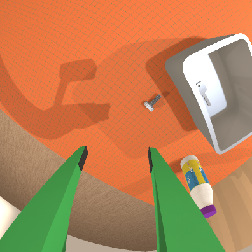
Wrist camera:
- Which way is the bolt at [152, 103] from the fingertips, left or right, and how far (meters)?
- About 0.043 m to the right, I think.
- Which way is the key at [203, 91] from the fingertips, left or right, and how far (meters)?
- About 0.134 m to the right, I think.
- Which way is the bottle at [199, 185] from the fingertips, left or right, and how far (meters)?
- About 0.134 m to the right, I think.
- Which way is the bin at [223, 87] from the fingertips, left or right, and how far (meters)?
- About 0.180 m to the right, I think.
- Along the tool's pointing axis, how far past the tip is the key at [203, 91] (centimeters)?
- Estimated 13.4 cm.
